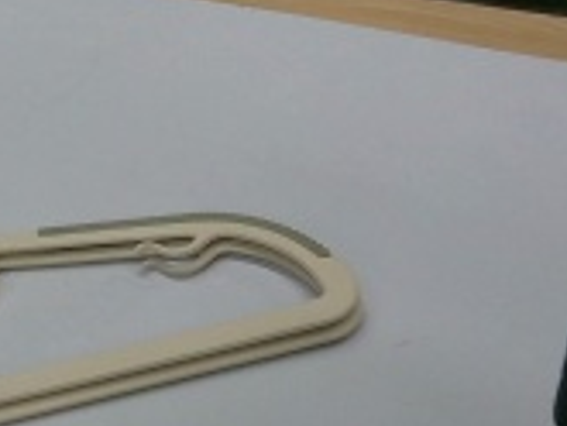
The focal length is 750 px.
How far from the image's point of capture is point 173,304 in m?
0.280

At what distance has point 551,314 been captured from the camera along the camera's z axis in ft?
0.914

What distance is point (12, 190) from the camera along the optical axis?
0.336 metres

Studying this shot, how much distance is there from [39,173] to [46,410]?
144mm

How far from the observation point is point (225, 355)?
0.257 m

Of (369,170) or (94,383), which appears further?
(369,170)

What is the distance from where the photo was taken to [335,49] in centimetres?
43.6

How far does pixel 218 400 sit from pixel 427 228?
11.8cm

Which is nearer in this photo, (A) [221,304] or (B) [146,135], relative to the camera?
(A) [221,304]

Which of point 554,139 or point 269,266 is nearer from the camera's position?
point 269,266

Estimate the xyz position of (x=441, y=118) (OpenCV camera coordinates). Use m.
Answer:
(0.073, -0.045, 0.378)

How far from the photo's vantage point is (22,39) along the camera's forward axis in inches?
18.18

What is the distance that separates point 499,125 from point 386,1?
0.193 m

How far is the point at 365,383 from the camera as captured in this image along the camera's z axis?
0.252 meters

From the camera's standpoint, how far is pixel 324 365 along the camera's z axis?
0.258 m

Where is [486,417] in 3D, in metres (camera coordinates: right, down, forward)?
(0.061, 0.063, 0.243)

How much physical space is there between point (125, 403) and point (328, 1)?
0.369 metres
